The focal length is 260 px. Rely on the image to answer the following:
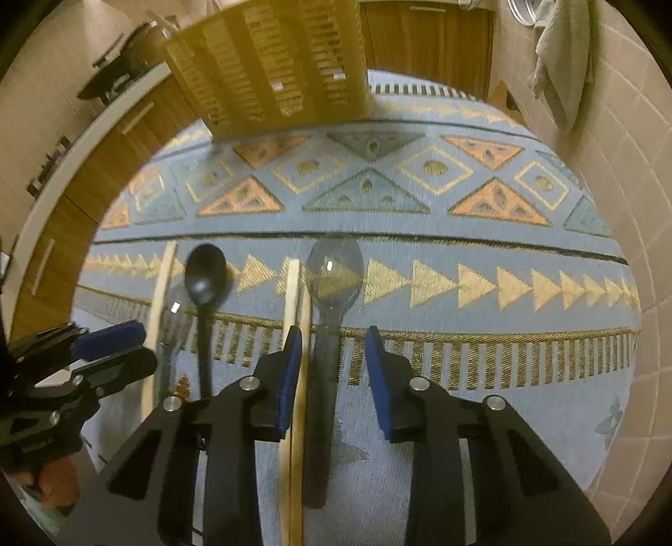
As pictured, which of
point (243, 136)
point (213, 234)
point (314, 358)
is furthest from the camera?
point (243, 136)

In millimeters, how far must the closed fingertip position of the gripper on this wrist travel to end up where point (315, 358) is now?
18

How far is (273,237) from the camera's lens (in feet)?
0.574

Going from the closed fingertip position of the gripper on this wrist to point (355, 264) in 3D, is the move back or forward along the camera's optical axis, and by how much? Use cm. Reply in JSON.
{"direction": "forward", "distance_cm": 2.7}

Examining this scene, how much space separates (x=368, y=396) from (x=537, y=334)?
0.355 feet

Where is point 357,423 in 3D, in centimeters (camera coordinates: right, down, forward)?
(1.2, 7.8, 11.9)

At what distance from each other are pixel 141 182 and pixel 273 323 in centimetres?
28.8

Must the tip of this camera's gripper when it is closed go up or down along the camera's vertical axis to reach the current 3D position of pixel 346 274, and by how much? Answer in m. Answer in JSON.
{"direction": "up", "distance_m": 0.036}

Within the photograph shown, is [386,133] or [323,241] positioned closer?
[323,241]

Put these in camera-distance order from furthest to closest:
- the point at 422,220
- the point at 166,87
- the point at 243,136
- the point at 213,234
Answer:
the point at 166,87 → the point at 243,136 → the point at 213,234 → the point at 422,220

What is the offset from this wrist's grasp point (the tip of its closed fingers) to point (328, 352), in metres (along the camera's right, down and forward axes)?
(-0.005, 0.006, 0.008)

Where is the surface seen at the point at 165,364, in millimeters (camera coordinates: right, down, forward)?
(-123, 66, 150)

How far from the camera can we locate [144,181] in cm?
25.6

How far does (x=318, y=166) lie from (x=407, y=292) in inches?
4.85

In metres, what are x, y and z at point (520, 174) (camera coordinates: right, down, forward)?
(0.154, -0.082, 0.163)

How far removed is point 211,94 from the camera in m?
0.188

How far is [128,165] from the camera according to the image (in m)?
0.500

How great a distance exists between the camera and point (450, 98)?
21.7cm

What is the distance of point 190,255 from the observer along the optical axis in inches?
6.45

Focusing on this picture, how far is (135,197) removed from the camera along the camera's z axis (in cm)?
24.6

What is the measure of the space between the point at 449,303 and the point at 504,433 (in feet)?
0.300

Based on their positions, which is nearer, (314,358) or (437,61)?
(314,358)

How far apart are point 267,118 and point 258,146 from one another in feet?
0.101

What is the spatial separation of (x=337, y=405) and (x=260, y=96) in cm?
25.4

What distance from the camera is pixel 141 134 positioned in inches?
19.96

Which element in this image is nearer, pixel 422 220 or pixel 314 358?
pixel 314 358

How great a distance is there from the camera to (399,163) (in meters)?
0.184
